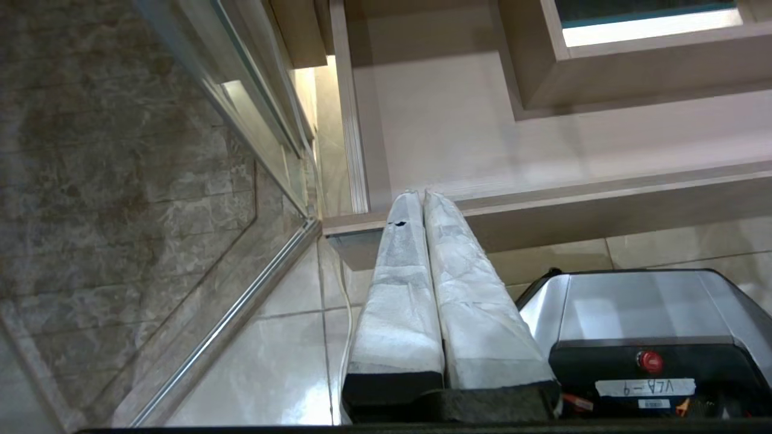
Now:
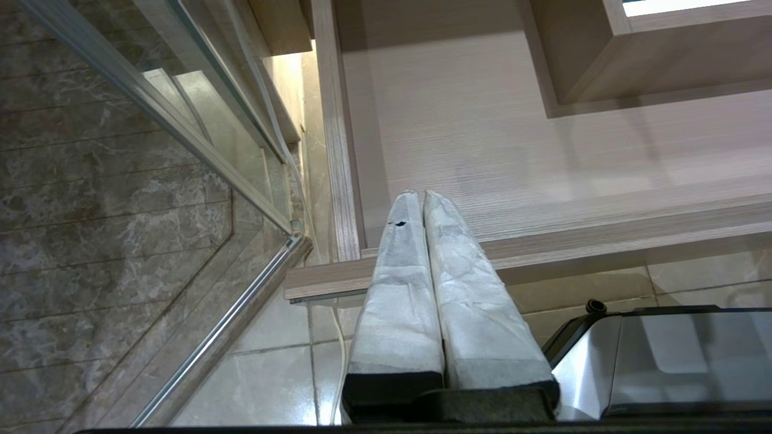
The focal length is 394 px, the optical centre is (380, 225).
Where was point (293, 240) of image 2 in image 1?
[308, 222]
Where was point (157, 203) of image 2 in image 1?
[192, 191]
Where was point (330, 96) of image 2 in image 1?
[348, 104]
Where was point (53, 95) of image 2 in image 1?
[101, 100]
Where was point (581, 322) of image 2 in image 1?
[539, 280]
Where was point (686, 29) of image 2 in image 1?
[612, 56]
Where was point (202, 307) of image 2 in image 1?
[231, 278]
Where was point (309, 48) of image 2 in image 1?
[324, 62]
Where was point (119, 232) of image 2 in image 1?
[159, 216]
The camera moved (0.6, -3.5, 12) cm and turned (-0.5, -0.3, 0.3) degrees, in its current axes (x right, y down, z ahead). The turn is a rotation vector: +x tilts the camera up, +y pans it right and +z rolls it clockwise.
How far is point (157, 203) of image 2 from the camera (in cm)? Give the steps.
Match in image 1: (192, 191)
Lens distortion: small
Corrected for the turn = (192, 191) rotated by (0.5, 0.3, -0.3) degrees = (194, 189)
Parallax in x = 194 − 157 = 37 px
Pixels from centre = 194 − 380 = -186 px
Depth = (focal length × move right − pixels from centre × move ahead) ÷ parallax = (394 × 0.6 − (-186) × 12) ÷ 37 = (236.4 − (-2232)) ÷ 37 = 2468.4 ÷ 37 = 66.7 cm
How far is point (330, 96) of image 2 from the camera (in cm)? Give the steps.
Match in image 1: (348, 104)
Lens distortion: small
Corrected for the turn = (348, 104) rotated by (0.5, 0.3, -0.3) degrees = (349, 100)
Parallax in x = 349 − 330 = 19 px
Pixels from centre = 349 − 380 = -31 px
Depth = (focal length × move right − pixels from centre × move ahead) ÷ parallax = (394 × 0.6 − (-31) × 12) ÷ 19 = (236.4 − (-372)) ÷ 19 = 608.4 ÷ 19 = 32.0 cm
